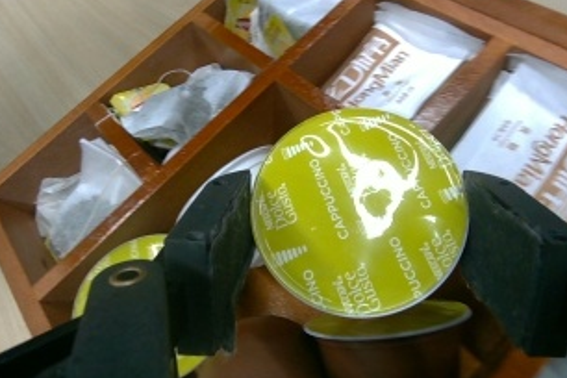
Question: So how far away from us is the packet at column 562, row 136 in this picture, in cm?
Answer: 13.5 centimetres.

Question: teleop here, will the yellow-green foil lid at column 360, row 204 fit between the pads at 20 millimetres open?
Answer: No.

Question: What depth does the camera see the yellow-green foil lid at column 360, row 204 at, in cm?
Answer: 8.3 centimetres.

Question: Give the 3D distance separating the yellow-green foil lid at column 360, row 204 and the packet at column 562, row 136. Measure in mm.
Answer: 92 millimetres.

